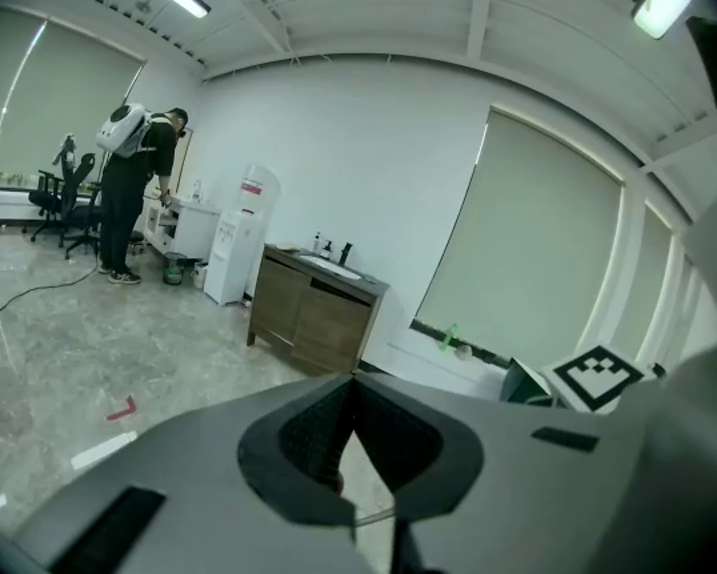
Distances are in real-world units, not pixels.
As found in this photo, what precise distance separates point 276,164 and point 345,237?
108.6 centimetres

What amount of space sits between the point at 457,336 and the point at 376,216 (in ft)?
3.874

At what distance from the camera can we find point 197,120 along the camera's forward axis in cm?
206.6

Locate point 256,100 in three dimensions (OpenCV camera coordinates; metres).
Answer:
(-1.238, -2.264, 1.712)

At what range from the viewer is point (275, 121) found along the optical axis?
1.661 m

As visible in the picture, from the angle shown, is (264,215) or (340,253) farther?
(264,215)

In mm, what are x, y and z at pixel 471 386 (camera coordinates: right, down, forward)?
(900, 810, 1429)

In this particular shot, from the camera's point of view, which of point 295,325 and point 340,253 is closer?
point 295,325

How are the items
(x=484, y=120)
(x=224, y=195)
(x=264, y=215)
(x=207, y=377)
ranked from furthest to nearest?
(x=224, y=195) > (x=264, y=215) > (x=484, y=120) > (x=207, y=377)

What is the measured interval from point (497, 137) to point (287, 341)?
7.617 feet

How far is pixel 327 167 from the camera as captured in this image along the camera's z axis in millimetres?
1561

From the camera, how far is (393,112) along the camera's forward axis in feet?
4.424

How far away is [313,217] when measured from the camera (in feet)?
5.400

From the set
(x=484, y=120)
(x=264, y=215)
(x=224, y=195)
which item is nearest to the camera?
(x=484, y=120)

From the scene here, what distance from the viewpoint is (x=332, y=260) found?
62.95 inches

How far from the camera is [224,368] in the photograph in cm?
108.4

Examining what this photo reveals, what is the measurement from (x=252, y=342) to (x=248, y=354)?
0.124 m

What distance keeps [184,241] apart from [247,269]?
0.826m

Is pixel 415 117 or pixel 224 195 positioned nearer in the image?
pixel 415 117

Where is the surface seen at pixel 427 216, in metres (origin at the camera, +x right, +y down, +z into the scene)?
(0.511, -0.519, 1.399)

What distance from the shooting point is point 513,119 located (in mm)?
1180

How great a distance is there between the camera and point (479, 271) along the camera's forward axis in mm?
1472

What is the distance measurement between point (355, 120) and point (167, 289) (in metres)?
2.338
